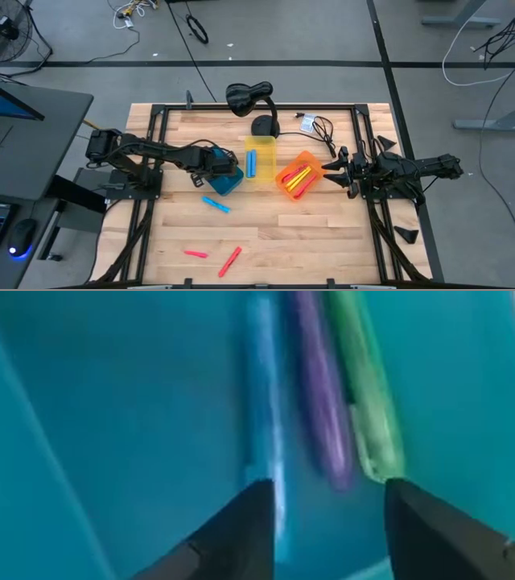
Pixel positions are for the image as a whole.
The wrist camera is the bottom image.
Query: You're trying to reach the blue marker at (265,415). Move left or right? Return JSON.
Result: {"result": "left"}
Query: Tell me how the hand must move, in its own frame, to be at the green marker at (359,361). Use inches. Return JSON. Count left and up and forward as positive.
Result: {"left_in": -0.5, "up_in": 0.7, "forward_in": 2.6}
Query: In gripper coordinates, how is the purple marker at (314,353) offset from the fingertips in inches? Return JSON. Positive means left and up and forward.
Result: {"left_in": 0.1, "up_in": 0.8, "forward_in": 2.5}
